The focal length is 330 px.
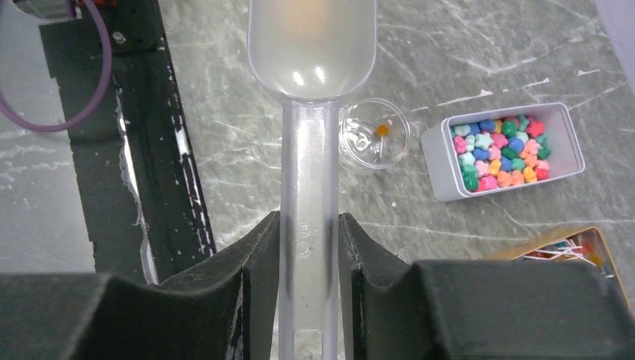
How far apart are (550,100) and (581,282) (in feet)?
1.937

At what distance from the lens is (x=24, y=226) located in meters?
0.327

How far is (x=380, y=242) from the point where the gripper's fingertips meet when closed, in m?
0.275

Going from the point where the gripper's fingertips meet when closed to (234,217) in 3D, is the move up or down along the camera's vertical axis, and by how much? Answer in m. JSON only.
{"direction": "down", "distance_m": 0.026}

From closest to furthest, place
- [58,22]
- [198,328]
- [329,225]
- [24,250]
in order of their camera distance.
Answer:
[198,328] → [329,225] → [24,250] → [58,22]

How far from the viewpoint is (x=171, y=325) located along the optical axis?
4.8cm

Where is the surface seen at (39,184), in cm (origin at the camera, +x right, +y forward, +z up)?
(-29.7, 33.6, -0.6)

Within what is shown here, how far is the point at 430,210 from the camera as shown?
42.8 cm

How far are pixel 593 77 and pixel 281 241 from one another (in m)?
0.640

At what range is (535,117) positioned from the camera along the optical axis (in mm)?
469

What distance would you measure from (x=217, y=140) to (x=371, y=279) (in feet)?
1.152

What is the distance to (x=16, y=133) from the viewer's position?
0.341 meters

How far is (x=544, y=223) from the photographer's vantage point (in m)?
0.462

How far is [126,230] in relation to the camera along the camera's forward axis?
1.129 ft

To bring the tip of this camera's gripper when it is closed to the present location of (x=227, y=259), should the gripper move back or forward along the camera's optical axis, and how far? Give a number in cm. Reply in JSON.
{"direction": "back", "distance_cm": 5.9}

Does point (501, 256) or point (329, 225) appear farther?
point (501, 256)

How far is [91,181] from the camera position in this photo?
0.346m

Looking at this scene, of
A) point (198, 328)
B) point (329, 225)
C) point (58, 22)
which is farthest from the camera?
point (58, 22)

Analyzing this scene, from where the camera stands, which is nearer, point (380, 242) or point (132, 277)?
point (132, 277)

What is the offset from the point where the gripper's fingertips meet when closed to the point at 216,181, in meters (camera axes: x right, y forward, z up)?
(-0.118, 0.229, 0.015)

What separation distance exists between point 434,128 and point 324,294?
1.085 feet

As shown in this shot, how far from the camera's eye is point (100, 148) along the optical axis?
0.354 metres

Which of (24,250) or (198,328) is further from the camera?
(24,250)

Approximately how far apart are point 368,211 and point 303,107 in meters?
0.285

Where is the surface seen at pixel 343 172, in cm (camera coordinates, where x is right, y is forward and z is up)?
(2.5, 41.3, 0.8)

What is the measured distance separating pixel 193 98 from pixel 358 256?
36.2cm

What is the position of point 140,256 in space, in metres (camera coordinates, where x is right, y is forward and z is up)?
(-0.194, 0.343, -0.082)
